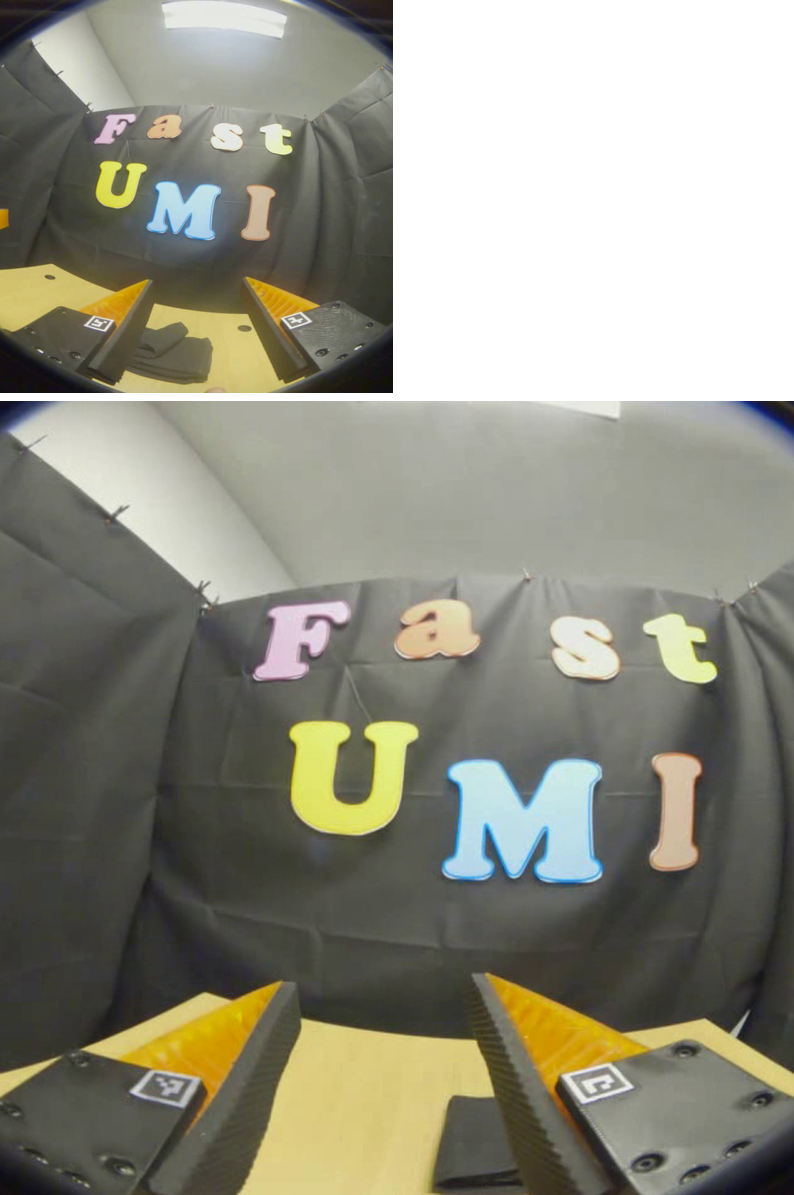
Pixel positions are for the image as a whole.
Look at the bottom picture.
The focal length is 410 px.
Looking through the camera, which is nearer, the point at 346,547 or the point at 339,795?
the point at 339,795

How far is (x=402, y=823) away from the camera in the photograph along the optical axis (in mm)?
1070

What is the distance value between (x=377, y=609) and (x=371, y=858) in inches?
39.57

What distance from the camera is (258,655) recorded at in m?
1.36

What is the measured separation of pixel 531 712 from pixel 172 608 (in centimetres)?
150.1

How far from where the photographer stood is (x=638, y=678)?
3.530 feet

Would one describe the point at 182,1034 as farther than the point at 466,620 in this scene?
No

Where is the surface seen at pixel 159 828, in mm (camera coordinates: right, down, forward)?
(-829, 125, 1229)

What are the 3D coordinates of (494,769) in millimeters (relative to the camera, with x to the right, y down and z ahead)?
(265, -89, 1062)

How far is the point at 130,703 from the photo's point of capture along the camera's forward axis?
1.17 metres

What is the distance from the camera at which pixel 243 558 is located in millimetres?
2067

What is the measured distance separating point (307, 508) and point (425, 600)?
171.0 cm

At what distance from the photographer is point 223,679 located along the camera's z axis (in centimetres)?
135.8

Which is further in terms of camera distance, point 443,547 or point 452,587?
point 443,547

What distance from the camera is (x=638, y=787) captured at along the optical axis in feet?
3.20

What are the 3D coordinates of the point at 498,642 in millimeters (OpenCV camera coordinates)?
(336, -577, 1197)

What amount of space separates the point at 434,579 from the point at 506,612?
0.34 m

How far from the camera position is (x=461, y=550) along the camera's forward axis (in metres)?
2.33

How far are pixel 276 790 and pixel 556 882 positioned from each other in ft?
2.77

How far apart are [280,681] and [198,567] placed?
1.24m

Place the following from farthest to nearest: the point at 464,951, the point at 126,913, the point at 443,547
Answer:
the point at 443,547 > the point at 126,913 > the point at 464,951

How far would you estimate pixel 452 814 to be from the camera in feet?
3.44

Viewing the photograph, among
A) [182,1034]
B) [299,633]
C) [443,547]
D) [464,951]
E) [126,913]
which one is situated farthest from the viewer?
[443,547]
